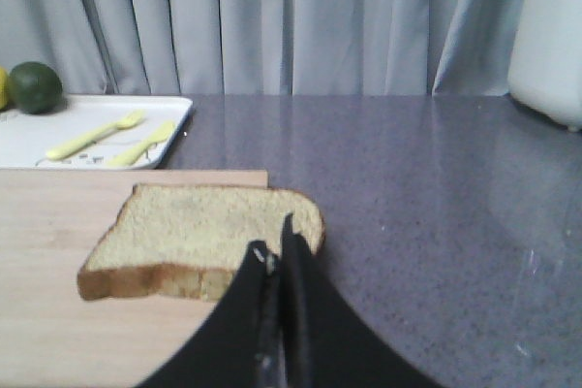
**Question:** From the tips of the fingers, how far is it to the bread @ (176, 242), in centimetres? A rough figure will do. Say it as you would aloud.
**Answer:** nineteen centimetres

